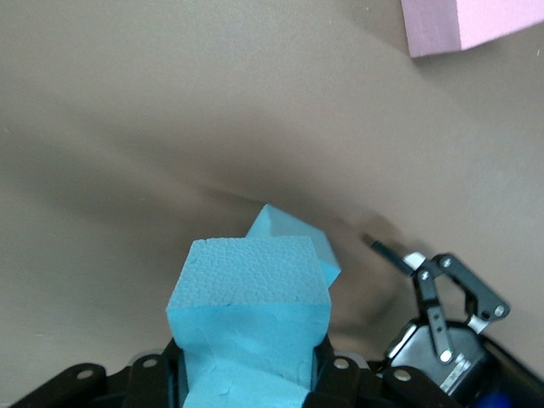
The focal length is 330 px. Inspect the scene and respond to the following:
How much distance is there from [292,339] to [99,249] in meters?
0.218

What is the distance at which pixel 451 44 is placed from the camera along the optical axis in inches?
7.63

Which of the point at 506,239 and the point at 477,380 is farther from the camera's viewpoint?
the point at 506,239

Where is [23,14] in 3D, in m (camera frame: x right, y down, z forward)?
(-0.158, -0.121, 0.214)

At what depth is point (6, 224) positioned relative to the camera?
264 millimetres

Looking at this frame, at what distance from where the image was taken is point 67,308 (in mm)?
298

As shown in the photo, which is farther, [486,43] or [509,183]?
[509,183]

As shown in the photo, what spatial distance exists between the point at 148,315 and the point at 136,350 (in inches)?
1.76

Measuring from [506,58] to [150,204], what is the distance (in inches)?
11.62

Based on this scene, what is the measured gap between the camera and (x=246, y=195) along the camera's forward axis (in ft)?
0.890

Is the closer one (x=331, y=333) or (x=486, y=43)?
(x=486, y=43)

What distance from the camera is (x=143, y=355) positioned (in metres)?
0.118

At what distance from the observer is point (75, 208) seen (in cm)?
26.4

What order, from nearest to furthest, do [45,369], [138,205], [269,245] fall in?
[269,245], [138,205], [45,369]

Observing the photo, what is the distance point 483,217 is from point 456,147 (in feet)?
0.247

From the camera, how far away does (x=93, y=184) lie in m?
0.258

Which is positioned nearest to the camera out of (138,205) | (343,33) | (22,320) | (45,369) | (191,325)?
(191,325)

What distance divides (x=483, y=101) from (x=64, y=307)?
15.55 inches

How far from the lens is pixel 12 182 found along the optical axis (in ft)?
0.827

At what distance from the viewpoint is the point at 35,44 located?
22.0 centimetres

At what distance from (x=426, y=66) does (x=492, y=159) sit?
0.332 feet

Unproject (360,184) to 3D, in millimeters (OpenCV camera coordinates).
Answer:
(74, -16, 276)

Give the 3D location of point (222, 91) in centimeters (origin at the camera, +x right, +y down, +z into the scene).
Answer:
(-3.6, -8.1, 24.0)
